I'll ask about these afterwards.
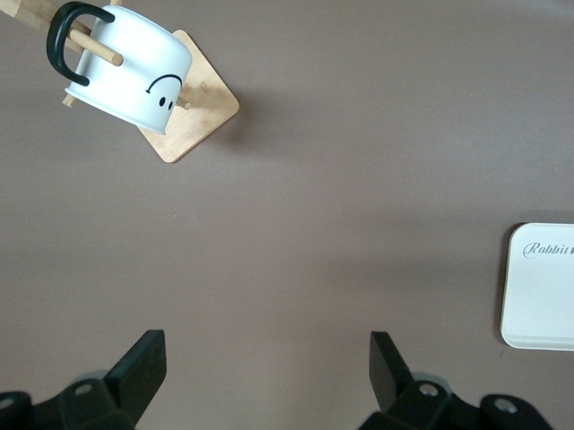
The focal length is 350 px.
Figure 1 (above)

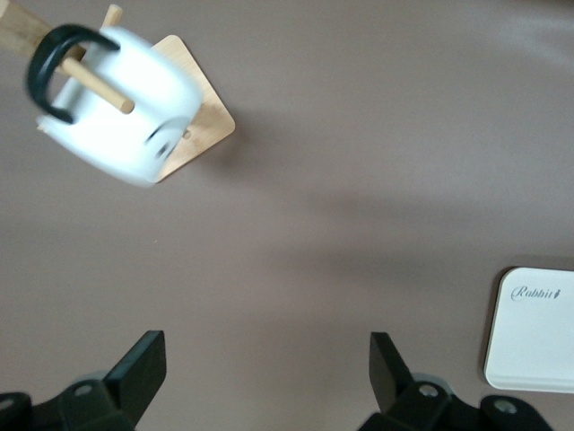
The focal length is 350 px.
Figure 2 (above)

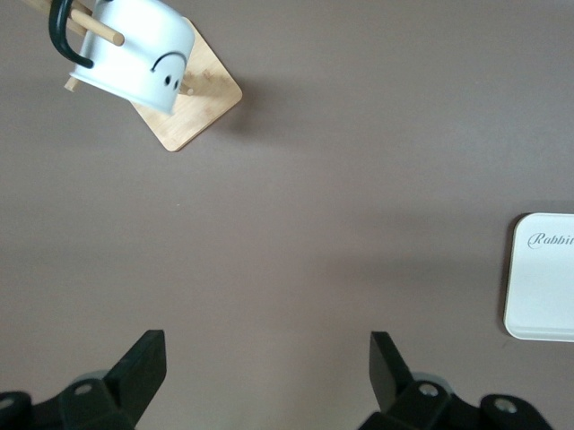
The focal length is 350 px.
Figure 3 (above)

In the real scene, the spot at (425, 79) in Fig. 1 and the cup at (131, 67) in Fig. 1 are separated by 46 centimeters, point to point.
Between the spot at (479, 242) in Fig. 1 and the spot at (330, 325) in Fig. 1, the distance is 29 centimeters.
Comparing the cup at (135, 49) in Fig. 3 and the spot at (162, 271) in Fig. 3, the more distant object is the spot at (162, 271) in Fig. 3.
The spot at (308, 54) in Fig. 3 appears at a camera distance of 56 centimeters.
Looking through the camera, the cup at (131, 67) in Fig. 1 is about 29 centimeters away.
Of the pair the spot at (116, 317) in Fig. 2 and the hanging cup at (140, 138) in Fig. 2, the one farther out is the spot at (116, 317) in Fig. 2.
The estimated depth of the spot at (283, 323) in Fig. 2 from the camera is 57 centimeters.
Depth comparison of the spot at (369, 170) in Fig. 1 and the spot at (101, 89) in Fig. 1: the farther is the spot at (369, 170) in Fig. 1.
